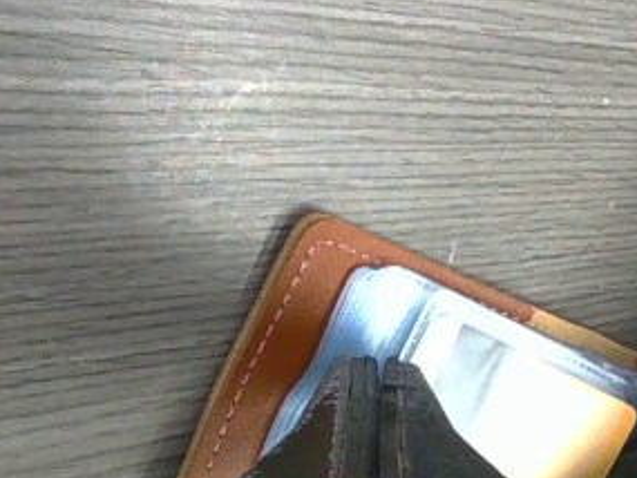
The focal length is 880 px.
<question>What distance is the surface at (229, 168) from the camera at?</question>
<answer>13.1 centimetres</answer>
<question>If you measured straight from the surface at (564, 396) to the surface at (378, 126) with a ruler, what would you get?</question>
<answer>6.8 centimetres</answer>
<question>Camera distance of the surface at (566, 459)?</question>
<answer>17.2 centimetres</answer>
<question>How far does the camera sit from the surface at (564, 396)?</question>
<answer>16.9 centimetres</answer>
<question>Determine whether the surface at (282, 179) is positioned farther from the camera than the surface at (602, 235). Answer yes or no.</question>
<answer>no</answer>
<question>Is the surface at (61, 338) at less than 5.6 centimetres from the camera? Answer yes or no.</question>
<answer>no</answer>
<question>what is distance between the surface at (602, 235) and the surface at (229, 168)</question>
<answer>8.8 centimetres</answer>
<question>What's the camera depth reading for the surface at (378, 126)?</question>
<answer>14.2 centimetres</answer>
